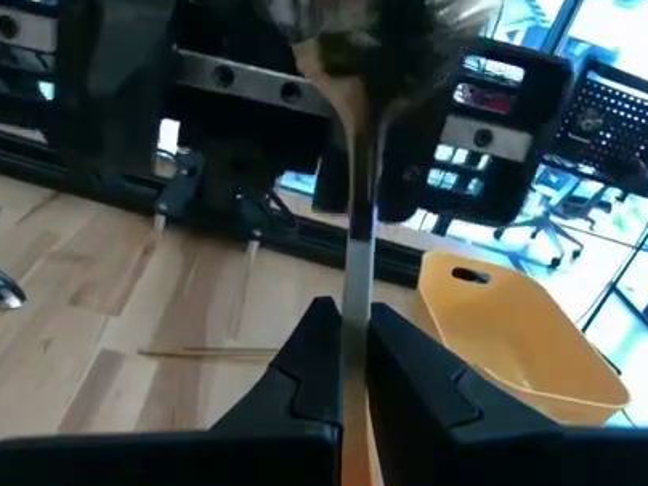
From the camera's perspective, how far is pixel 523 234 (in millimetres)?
3410

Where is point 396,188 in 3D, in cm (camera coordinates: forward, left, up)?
(15.1, -2.1, 1.6)

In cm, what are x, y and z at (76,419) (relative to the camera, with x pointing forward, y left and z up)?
(33.3, 16.1, -11.4)

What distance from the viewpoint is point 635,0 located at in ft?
10.360

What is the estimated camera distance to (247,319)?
48.1 centimetres

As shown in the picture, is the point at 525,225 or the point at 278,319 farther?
the point at 525,225

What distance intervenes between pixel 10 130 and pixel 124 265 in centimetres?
27.3

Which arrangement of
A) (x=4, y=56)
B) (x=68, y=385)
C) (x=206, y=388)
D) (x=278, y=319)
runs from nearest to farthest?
(x=4, y=56)
(x=68, y=385)
(x=206, y=388)
(x=278, y=319)

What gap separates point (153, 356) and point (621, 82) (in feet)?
7.119

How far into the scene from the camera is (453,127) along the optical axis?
16.1 centimetres

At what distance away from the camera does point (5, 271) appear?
0.429 meters

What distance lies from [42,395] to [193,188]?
12.62 inches

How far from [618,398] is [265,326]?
302 mm

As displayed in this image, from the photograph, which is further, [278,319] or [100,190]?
[100,190]

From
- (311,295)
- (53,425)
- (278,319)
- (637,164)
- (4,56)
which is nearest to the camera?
(4,56)

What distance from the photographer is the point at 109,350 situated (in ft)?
1.290

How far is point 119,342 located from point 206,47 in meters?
0.312

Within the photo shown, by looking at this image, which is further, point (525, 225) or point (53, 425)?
point (525, 225)

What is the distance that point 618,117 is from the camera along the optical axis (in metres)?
2.067

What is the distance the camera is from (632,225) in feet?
10.919

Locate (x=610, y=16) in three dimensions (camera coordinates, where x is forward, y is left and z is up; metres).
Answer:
(3.202, -1.781, 1.410)

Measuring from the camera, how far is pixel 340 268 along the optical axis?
2.041 feet

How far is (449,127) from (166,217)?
0.464 meters
